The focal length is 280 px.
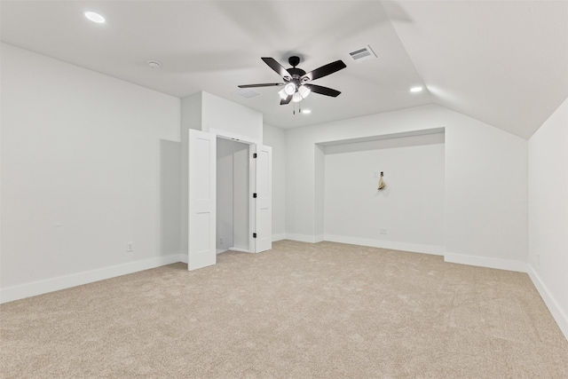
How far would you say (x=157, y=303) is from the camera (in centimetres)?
294

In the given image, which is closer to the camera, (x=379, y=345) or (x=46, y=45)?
(x=379, y=345)

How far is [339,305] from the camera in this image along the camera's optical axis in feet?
9.49

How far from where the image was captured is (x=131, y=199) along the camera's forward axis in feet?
13.5

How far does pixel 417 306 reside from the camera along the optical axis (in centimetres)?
287

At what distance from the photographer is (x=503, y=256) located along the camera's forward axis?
4309 millimetres

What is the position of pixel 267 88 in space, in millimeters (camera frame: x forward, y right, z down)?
(4266, -250, -1542)

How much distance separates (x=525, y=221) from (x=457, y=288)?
1839mm

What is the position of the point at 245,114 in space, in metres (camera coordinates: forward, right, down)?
(5.20, -0.72, -1.38)

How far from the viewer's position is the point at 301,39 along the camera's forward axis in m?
2.88

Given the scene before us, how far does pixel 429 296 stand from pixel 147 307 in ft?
9.91

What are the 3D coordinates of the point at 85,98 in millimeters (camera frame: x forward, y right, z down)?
(3666, -2598, -1197)

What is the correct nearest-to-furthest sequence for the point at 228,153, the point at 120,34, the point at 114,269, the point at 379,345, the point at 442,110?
the point at 379,345, the point at 120,34, the point at 114,269, the point at 442,110, the point at 228,153

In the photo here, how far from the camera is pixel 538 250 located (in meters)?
3.46

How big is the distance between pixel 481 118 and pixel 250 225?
4217 mm

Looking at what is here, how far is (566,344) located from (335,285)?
2.05 metres

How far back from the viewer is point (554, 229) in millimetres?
2717

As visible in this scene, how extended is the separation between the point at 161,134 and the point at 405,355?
4310 mm

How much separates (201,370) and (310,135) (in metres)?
5.46

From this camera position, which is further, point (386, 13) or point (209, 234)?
point (209, 234)

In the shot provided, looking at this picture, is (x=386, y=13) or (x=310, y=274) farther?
(x=310, y=274)

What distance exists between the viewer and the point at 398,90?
4324 mm

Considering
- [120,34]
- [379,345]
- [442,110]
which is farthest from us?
[442,110]
